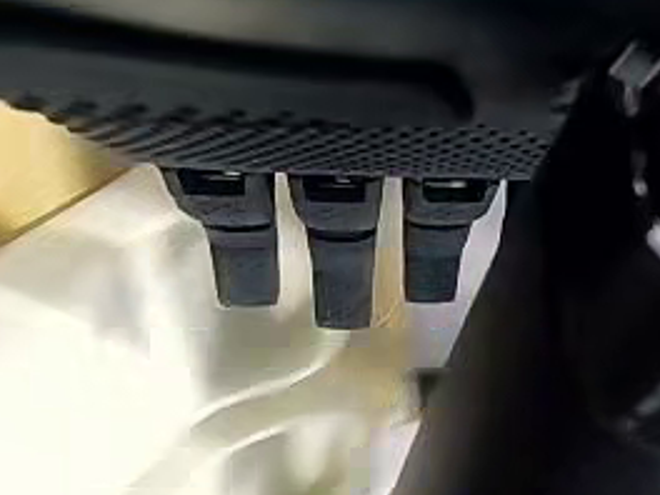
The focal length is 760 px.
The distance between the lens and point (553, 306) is 6.2 centimetres.
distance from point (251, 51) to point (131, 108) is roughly 1.9 centimetres
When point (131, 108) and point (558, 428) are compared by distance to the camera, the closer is point (558, 428).
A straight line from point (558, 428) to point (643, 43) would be 3.2 centimetres long.
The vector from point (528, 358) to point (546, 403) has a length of 0.4 centimetres.
